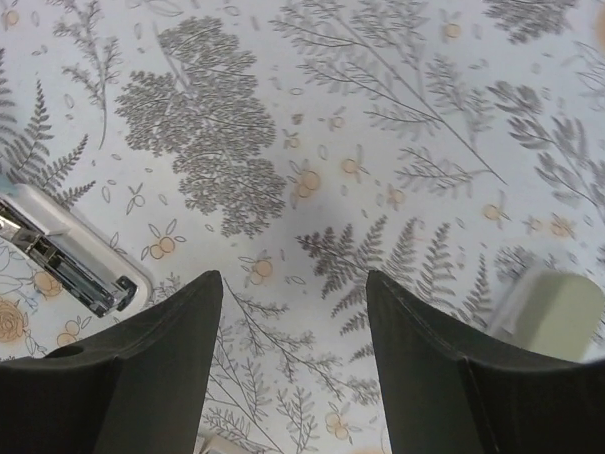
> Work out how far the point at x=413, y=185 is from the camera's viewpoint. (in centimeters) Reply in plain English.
The range from the camera to the point at x=413, y=185 is 23.2 centimeters.
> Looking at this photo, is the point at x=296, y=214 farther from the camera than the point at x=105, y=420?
Yep
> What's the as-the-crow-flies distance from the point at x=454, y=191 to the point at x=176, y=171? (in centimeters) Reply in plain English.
The straight-line distance between the point at x=454, y=191 and the point at x=176, y=171 is 16.5 centimeters.
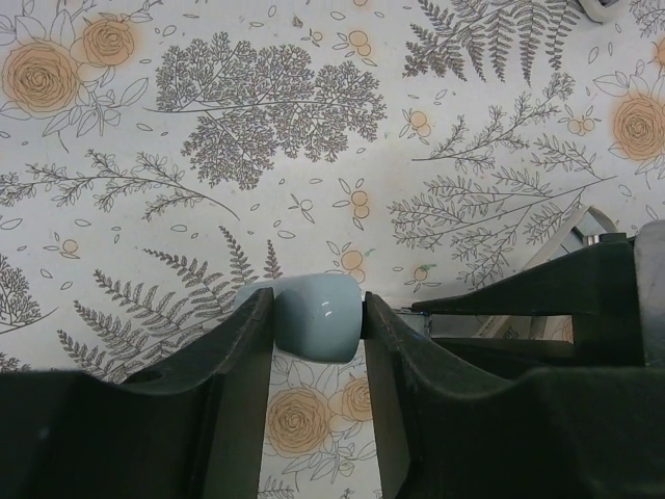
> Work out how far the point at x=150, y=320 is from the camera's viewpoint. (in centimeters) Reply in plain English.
The range from the camera to the point at x=150, y=320 is 22.5 centimeters.
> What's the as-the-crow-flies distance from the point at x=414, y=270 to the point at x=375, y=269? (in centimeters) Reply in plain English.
The straight-line distance between the point at x=414, y=270 and the point at x=375, y=269 is 2.4 centimeters.
